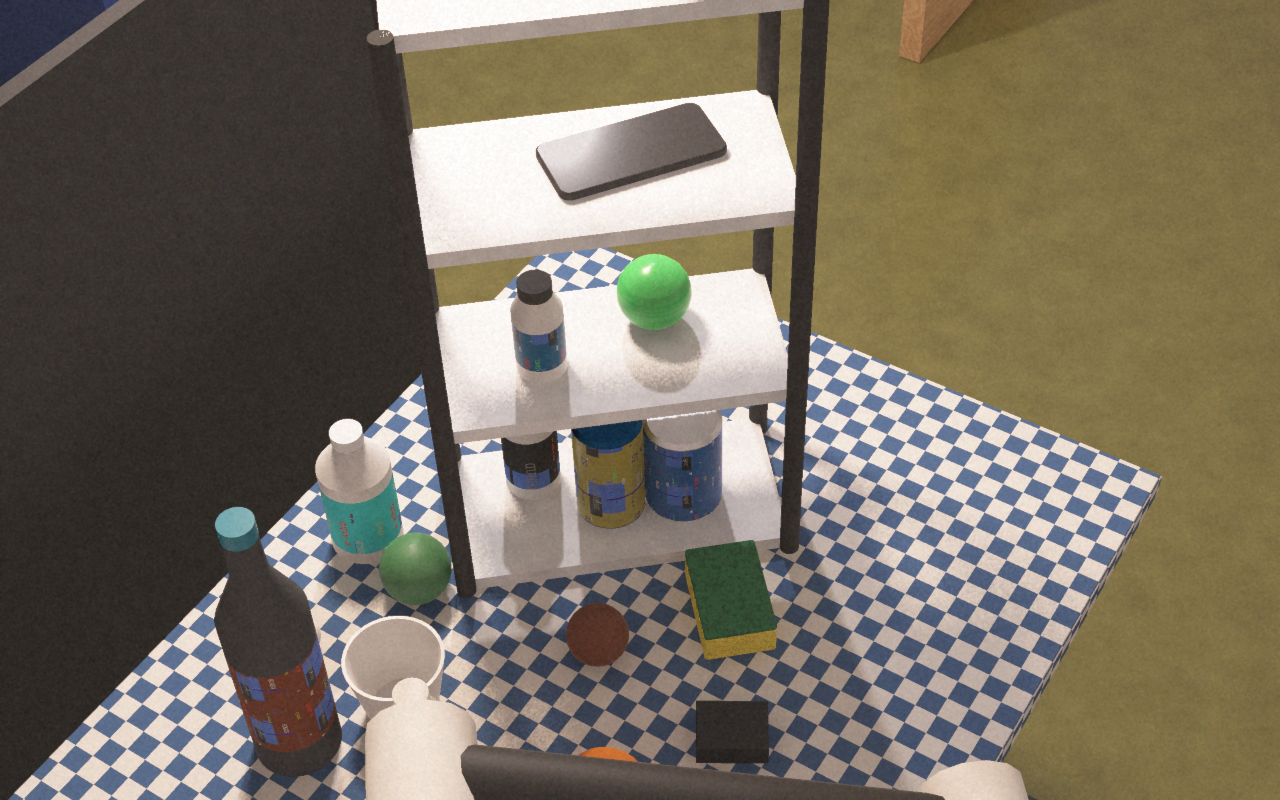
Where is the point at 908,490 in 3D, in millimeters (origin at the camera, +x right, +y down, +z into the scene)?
(261, 88, 1808)

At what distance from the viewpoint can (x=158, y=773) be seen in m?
1.614

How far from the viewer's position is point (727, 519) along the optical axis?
5.809ft

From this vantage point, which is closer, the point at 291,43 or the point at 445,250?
the point at 445,250

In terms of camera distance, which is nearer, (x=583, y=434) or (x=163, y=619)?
(x=583, y=434)

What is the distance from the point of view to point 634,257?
2993mm

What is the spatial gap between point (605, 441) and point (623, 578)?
0.146m

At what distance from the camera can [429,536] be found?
1711mm

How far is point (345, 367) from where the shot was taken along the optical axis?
2.219m

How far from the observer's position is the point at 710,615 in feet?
5.470

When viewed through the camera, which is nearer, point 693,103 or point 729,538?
point 693,103

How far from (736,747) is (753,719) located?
0.104 ft

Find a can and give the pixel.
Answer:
(683, 464)

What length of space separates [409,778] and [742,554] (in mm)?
646

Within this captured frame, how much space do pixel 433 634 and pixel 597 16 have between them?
588mm

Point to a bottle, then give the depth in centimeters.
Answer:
(358,494), 169.2 centimeters

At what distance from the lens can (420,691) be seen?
152.1cm

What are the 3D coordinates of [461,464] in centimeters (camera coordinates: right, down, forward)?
(-17.5, 6.3, 182.7)

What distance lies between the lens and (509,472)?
5.834 feet
